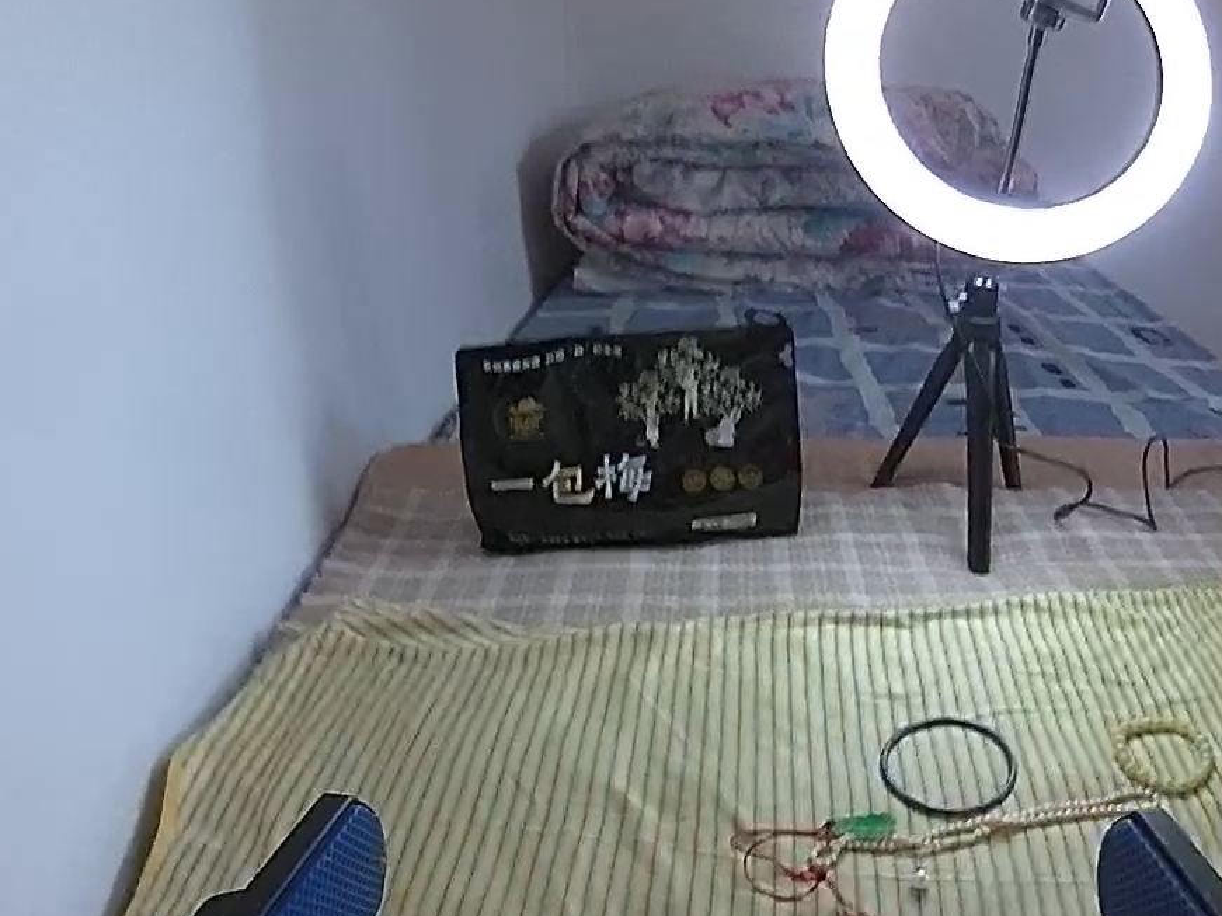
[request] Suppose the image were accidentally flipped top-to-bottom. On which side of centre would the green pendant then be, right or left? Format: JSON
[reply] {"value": "right"}
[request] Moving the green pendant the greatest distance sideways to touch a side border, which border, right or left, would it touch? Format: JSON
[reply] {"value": "left"}
